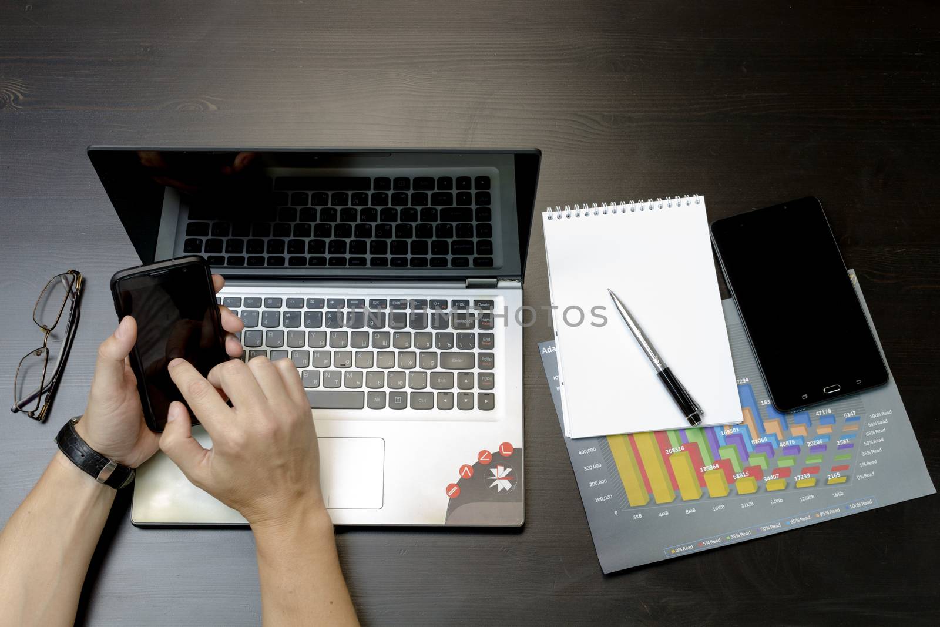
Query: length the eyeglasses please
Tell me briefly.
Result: 132 millimeters or so.
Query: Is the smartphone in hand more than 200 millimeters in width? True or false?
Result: False.
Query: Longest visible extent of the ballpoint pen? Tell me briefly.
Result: Somewhere around 138 millimeters.
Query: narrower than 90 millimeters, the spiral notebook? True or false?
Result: False.
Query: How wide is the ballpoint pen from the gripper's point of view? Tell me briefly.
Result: The ballpoint pen: about 9 millimeters.
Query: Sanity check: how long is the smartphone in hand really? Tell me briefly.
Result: 131 millimeters or so.
